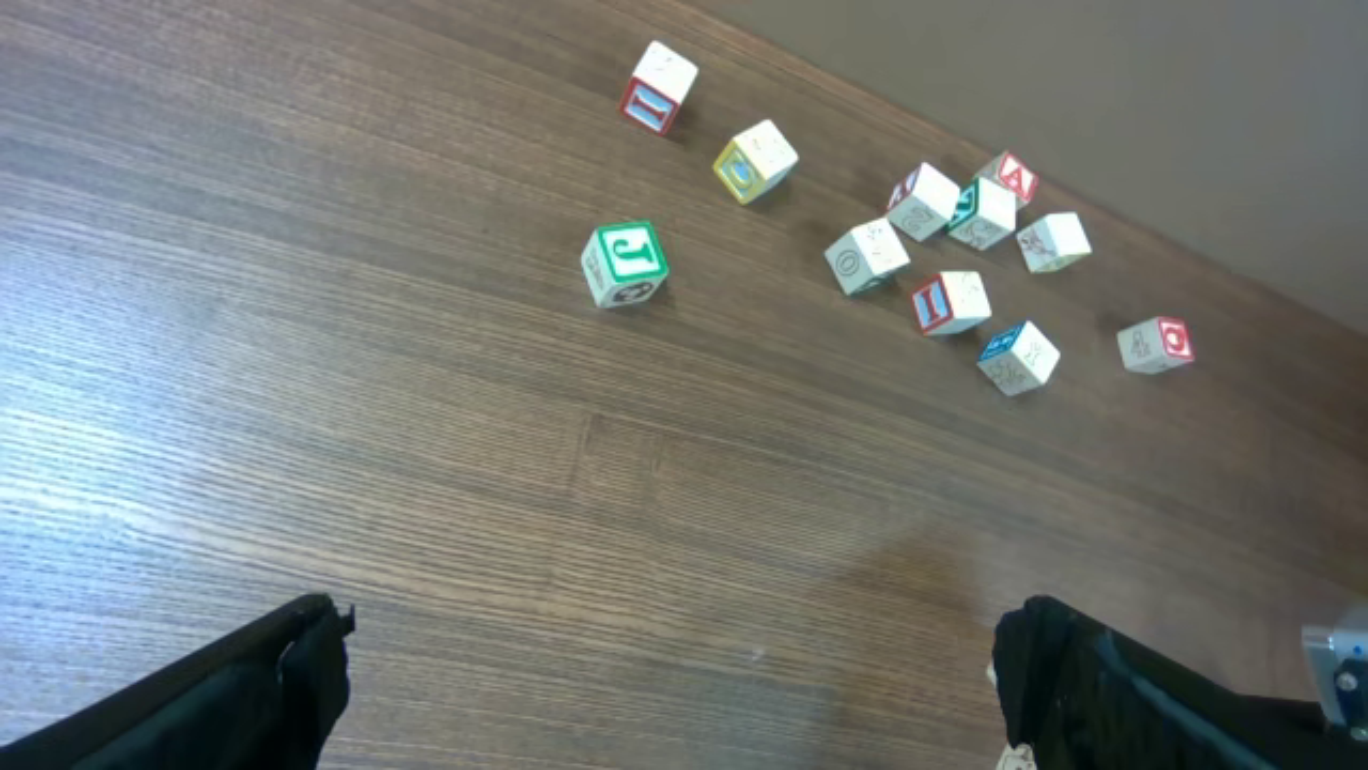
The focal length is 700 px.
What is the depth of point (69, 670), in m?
0.233
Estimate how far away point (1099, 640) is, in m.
0.079
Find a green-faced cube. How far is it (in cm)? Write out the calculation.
Pixel: (625, 255)
Edge pixels: (611, 225), (636, 301)
Span in pixels = √((636 - 611)² + (301 - 225)²) = 80 px
Physical span ≈ 3.8 cm
Depth = focal length × physical span / span in pixels = 700 × 3.8 / 80 = 33.2 cm
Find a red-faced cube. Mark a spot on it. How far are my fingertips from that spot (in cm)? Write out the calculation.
Where the fingertips would meet: pixel (678, 632), depth ≈ 9.5 cm
Red-faced cube: pixel (663, 75), depth ≈ 37.2 cm
Ahead = object depth - fingertip depth = 37.2 - 9.5 = 27.7 cm
Right of the fingertips ≈ -1.1 cm
Down from the fingertips ≈ -20.1 cm
Total distance = √(ahead² + right² + down²) = √(27.7² + (-1.1)² + (-20.1)²) = 34.2 cm
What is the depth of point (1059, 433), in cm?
44.3
